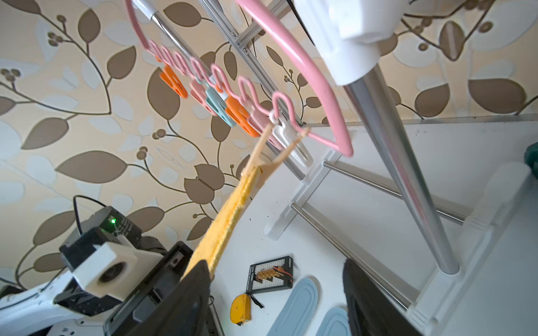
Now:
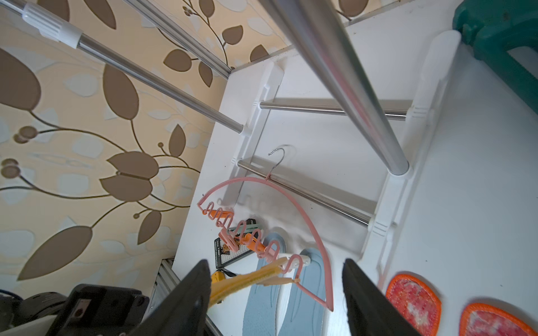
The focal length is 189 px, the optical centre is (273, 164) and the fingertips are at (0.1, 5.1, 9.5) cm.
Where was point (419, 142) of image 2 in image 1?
[473, 250]
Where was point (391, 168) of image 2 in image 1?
[441, 265]
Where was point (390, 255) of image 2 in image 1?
out of view
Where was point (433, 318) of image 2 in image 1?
out of view
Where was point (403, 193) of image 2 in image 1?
[449, 293]
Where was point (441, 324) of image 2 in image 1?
out of view
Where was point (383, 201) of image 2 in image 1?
[427, 293]
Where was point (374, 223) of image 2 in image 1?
[413, 310]
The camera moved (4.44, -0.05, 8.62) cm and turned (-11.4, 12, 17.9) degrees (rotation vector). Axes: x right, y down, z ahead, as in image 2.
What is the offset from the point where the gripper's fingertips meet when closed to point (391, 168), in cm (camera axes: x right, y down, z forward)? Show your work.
In image 1: (441, 265)
Lens distortion: small
Corrected for the turn = (441, 265) rotated by (11.4, -12, -17.9) degrees = (387, 172)
Shift in x = 387 - 391 = -4 px, too small to triangulate
Depth ~ 22.6 cm
Right of the camera = (x - centre x) * depth / focal length = (391 - 273) * 22.6 / 189 = 14.1 cm
Down from the camera = (y - centre y) * depth / focal length = (168 - 164) * 22.6 / 189 = 0.5 cm
From the fingertips = (right, down, depth) - fingertips = (14.1, 0.5, 22.6) - (0.1, 5.1, 9.5) = (14.0, -4.6, 13.1) cm
Between the fingers? no
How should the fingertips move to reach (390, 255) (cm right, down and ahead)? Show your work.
In image 1: out of view, so can't triangulate
Depth ~ 25.3 cm
Right of the camera ~ 15.7 cm
Down from the camera ~ 11.5 cm
From the fingertips = (right, down, depth) - fingertips = (15.7, 11.5, 25.3) - (0.1, 5.1, 9.5) = (15.6, 6.4, 15.8) cm
Between the fingers? no
